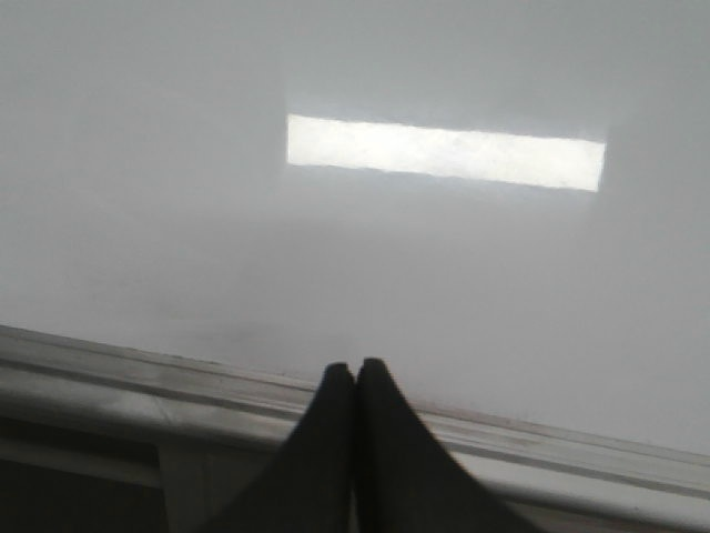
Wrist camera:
### Depth estimate for point (208, 301), please. Use inches. Reply in plain English.
It's roughly 7.3 inches from the lens.

### I need to know: is point (194, 241) over 10 inches from the camera? Reply YES or NO.
NO

### How much distance separates the camera from point (505, 174)? Use inches. Reply in plain English.
Estimated at 7.8 inches.

### What's the depth to point (196, 229)? Use inches. Reply in plain English.
Around 7.5 inches.

